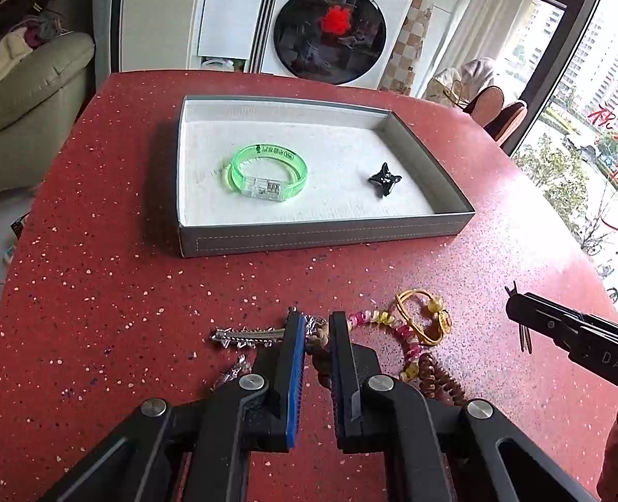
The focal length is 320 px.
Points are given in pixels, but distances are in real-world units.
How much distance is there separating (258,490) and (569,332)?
0.196 metres

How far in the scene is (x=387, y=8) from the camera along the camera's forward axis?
1.034 metres

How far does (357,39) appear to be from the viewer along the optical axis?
1.149 m

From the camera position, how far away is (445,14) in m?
1.185

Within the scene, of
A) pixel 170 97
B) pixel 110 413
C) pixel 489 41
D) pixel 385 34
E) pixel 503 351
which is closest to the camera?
pixel 110 413

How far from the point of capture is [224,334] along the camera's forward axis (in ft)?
0.646

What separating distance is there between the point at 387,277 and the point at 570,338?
0.163 m

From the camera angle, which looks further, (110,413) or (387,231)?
(387,231)

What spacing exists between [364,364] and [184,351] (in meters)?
0.144

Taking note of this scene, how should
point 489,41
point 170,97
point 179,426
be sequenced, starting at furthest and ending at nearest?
point 489,41 → point 170,97 → point 179,426

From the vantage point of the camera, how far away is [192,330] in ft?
0.653

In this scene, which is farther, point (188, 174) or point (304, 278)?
point (188, 174)

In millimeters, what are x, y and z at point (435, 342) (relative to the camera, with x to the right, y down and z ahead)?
(100, 73, 230)

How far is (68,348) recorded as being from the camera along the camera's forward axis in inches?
6.44

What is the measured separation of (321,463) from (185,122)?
0.360m

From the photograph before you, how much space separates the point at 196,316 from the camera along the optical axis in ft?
0.676

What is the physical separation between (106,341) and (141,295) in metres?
0.044

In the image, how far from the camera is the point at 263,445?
0.213ft

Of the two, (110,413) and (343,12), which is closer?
(110,413)

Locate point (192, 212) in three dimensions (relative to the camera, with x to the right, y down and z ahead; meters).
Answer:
(-0.100, -0.032, 0.258)

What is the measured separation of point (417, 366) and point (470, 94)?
1148 millimetres

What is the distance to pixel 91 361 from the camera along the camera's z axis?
165 millimetres

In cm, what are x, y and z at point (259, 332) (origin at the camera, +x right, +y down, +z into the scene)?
(-3.2, 5.4, 20.3)
